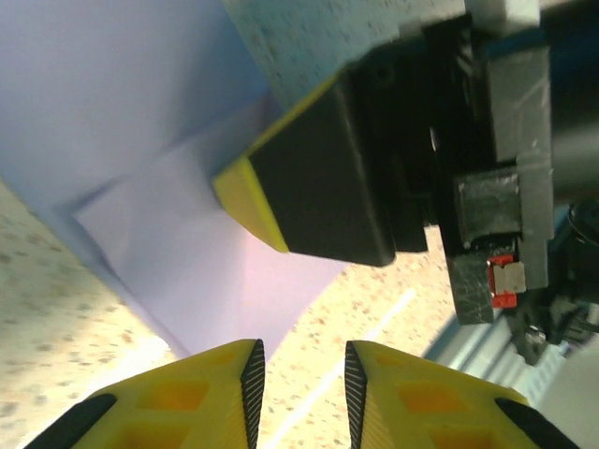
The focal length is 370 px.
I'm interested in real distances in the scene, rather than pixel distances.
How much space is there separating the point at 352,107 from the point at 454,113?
0.026m

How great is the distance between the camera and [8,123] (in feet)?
0.359

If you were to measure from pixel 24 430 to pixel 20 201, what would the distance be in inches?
2.94

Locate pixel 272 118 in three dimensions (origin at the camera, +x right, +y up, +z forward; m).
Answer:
(-0.012, 0.046, 0.158)

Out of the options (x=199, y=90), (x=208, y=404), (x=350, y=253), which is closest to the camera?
(x=208, y=404)

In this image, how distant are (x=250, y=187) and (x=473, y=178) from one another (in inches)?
2.55

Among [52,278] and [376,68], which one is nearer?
[376,68]

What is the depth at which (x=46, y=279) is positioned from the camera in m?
0.118

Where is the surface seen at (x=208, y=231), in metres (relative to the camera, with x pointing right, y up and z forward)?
(-0.037, -0.003, 0.146)

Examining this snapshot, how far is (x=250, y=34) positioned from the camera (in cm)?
14.9

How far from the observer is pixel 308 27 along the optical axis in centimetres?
16.4

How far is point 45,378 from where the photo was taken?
120mm

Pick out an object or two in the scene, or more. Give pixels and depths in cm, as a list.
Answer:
- paper (187,253): 14.3 cm

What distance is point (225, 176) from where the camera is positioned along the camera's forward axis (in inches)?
4.97

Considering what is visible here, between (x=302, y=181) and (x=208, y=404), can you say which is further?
(x=302, y=181)

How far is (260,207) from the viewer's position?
0.117 metres

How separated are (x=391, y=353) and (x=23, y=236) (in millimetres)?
115

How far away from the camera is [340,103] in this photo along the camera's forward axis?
94mm
